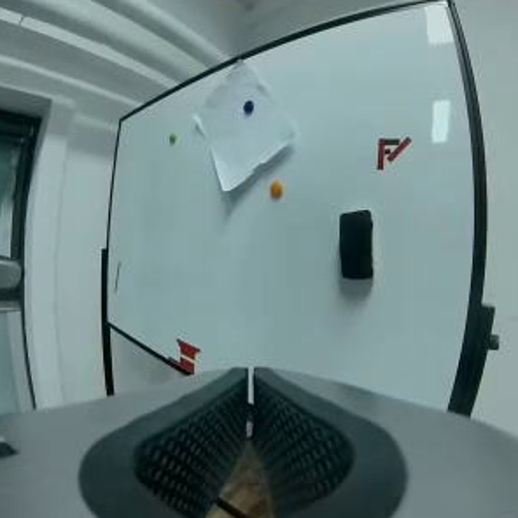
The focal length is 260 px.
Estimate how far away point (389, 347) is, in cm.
40.1
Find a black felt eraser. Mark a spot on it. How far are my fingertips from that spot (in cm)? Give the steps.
Where the fingertips would meet: pixel (231, 358), depth ≈ 10.7 cm
Black felt eraser: pixel (356, 226), depth ≈ 42.1 cm
Forward = object depth - fingertip depth = 42.1 - 10.7 = 31.4 cm
Right of the fingertips ≈ 18.6 cm
Down from the fingertips ≈ -6.5 cm
Straight-line distance = √(forward² + right² + down²) = √(31.4² + 18.6² + (-6.5)²) = 37.1 cm
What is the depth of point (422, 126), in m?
0.387
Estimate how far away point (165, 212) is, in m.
0.794
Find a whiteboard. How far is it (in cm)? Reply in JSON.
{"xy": [235, 275], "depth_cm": 61.4}
